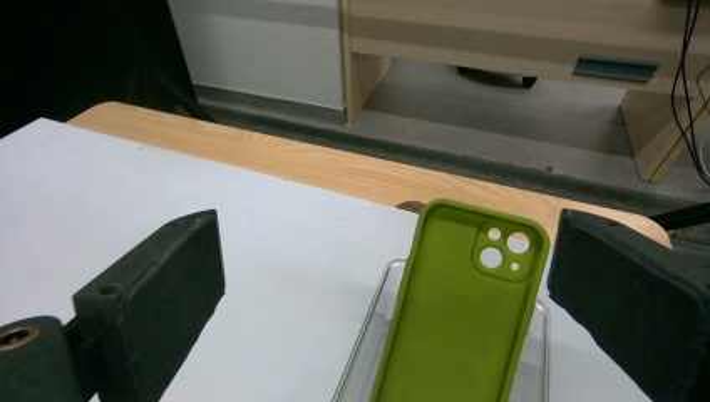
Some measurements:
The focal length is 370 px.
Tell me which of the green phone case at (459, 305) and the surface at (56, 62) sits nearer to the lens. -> green phone case at (459, 305)
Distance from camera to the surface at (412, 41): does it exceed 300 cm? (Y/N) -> N.
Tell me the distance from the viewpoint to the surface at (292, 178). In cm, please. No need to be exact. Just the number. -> 45
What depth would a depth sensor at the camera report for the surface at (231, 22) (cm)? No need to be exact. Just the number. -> 147
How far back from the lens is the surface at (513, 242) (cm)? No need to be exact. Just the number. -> 34
